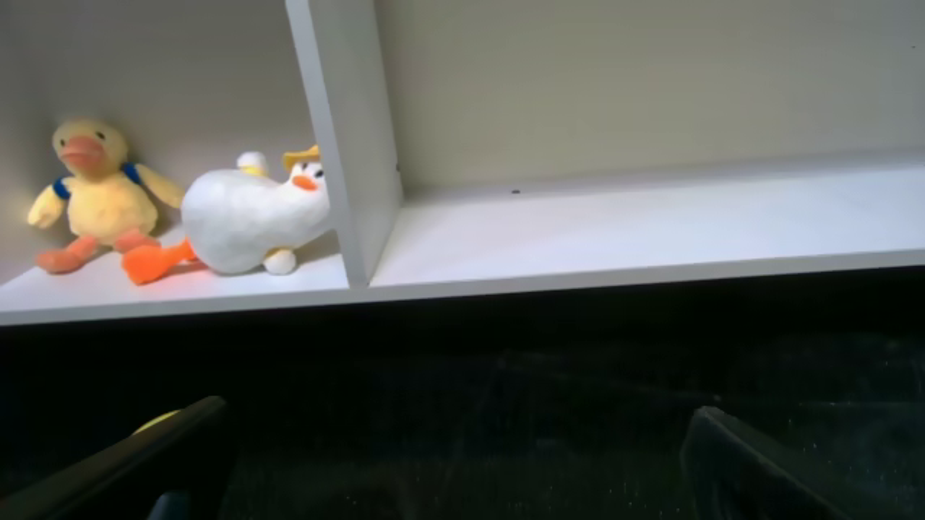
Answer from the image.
Left of the end effector or right of it, where's the white plush duck @ (x=253, y=217)?
=> The white plush duck @ (x=253, y=217)? left.
what sideways move puts the gripper in line with the yellow plush duck @ (x=94, y=188) in centimeters?
=> Estimate: 31.2 cm to the left.
What advance is still needed to bring the fingertips level with the white plush duck @ (x=253, y=217) in centimeters?
=> Still 22.4 cm.
From the fingertips, how far forward (along the gripper axis) is the yellow plush duck @ (x=94, y=188) in centimeters?
=> 29.8 cm along the approach axis.
